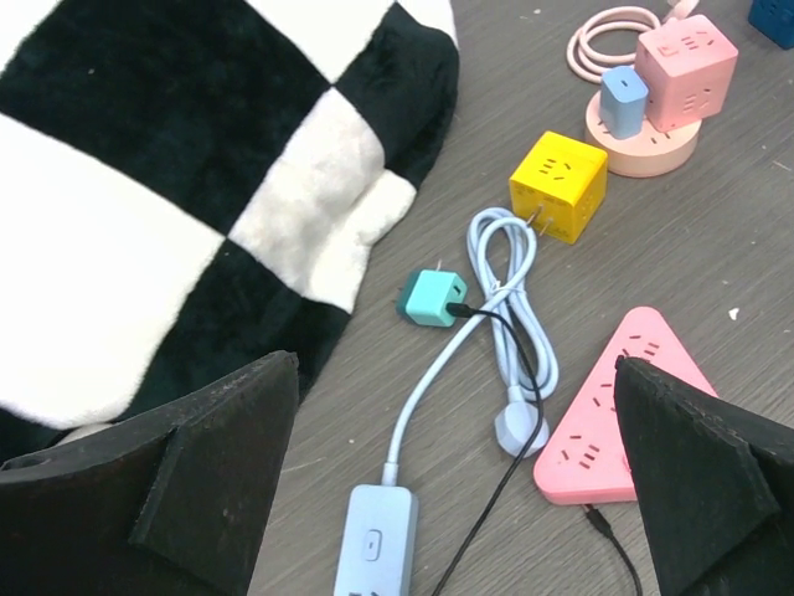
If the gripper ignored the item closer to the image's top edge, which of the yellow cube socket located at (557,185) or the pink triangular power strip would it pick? the pink triangular power strip
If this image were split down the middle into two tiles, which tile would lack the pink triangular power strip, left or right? left
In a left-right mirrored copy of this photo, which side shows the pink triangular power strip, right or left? left
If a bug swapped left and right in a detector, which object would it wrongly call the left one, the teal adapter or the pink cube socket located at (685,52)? the pink cube socket
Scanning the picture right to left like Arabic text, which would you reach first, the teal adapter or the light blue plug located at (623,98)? the light blue plug
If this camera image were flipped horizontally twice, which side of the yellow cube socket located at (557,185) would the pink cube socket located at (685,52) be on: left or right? right
